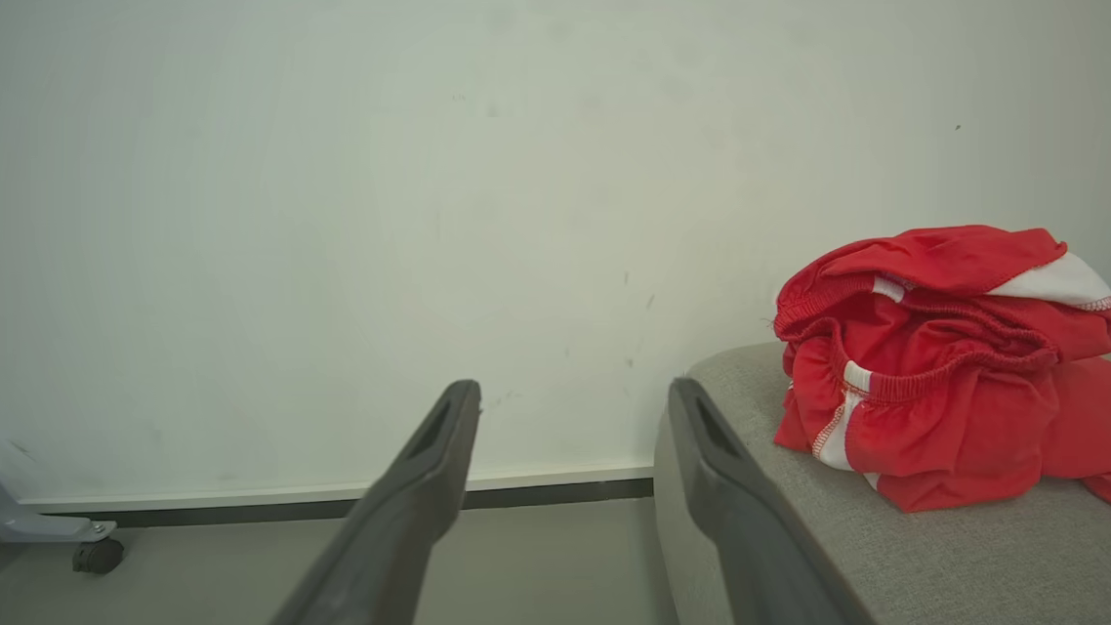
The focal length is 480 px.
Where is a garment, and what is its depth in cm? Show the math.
Location: (948, 325)
Endpoints: (960, 227), (964, 504)
Size in the image = √((964 - 960)² + (504 - 227)²) = 277 px
True size ≈ 17.5 cm
Depth = focal length · true size / size in the image = 480 · 17.5 / 277 = 30.3 cm
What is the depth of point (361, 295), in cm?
62.0
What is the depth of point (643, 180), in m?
0.562
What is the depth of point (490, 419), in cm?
70.9
